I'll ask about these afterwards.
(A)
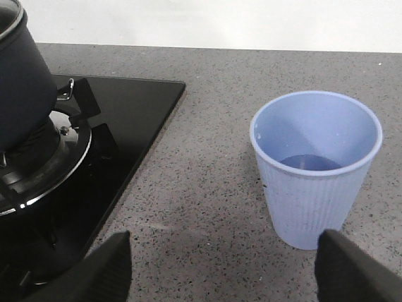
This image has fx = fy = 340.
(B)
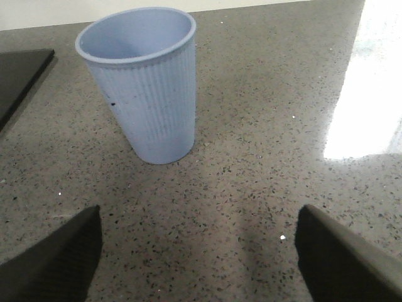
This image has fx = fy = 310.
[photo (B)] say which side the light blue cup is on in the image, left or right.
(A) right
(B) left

B

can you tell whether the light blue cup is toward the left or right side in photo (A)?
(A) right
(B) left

A

